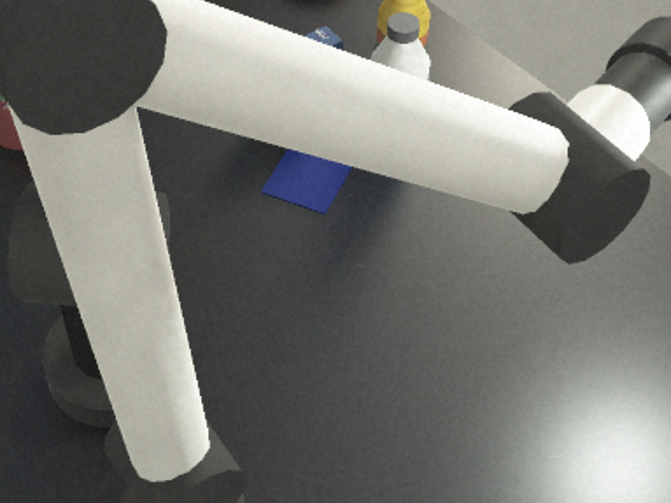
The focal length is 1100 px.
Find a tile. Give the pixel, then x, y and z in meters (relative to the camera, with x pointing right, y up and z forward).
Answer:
(307,181), at (-0.028, 0.069, 1.084)

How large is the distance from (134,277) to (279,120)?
0.12m

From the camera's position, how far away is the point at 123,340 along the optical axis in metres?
0.61

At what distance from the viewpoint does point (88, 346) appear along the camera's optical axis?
0.86 m

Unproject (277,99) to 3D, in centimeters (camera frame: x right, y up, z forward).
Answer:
(-2.6, 7.0, 49.8)

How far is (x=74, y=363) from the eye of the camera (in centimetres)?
90.9

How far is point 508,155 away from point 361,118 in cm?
10.2

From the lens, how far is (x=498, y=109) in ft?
1.96

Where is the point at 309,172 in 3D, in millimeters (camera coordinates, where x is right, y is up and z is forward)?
(-26, 79, 1091)

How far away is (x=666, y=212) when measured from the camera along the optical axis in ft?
3.52

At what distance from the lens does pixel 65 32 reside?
1.368 ft

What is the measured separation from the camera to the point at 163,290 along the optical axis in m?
0.60

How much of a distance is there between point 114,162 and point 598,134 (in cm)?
28.9

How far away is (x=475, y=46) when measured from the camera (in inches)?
47.99
